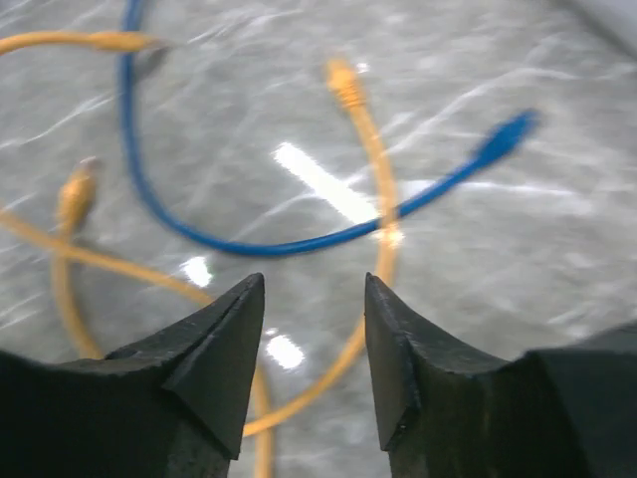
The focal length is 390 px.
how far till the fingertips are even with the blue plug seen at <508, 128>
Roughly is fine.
4 in

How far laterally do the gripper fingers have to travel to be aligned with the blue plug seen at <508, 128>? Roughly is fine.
4 in right

